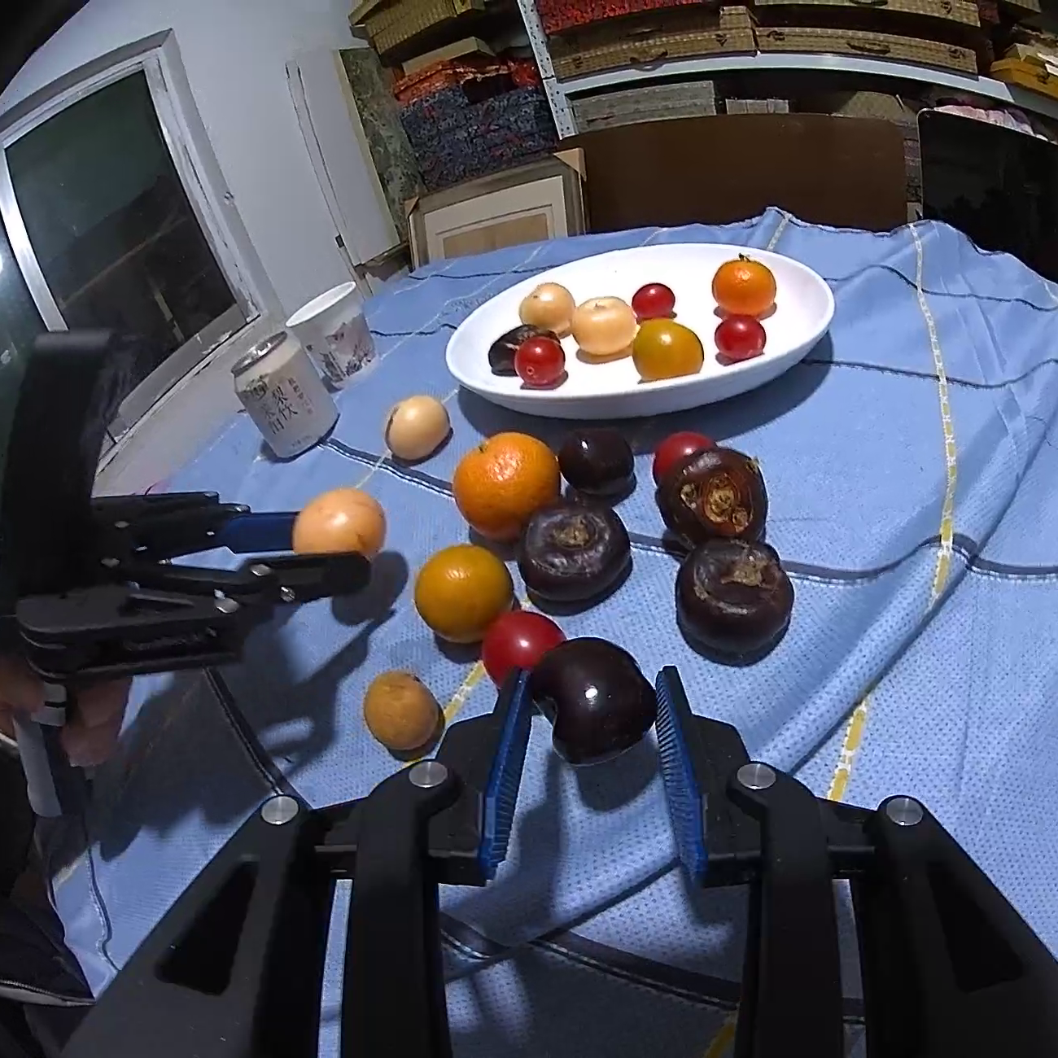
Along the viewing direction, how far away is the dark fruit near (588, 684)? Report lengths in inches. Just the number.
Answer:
4.4
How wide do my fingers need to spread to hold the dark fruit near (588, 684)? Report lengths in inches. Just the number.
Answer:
1.0
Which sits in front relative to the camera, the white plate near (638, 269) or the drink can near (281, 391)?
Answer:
drink can
